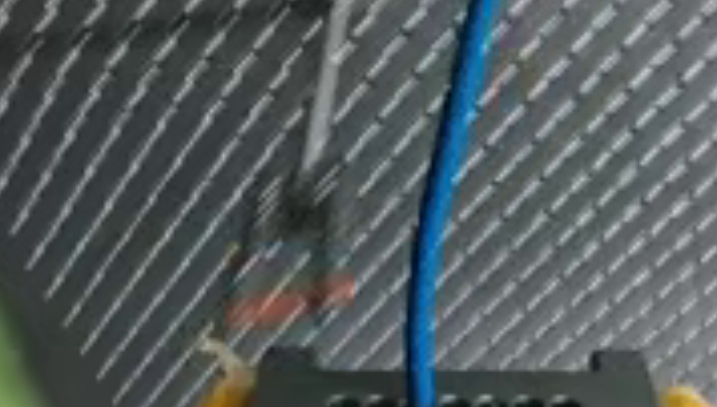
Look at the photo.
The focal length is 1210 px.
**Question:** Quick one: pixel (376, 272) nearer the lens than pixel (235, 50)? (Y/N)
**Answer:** N

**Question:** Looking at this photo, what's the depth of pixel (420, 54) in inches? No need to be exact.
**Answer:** 18

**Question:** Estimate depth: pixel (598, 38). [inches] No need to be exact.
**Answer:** 18

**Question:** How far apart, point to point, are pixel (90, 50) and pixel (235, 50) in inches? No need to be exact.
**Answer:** 2

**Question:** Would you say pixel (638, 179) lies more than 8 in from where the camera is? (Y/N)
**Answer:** Y

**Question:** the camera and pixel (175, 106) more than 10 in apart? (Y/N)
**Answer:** Y

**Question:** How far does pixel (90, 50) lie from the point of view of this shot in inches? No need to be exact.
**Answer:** 19

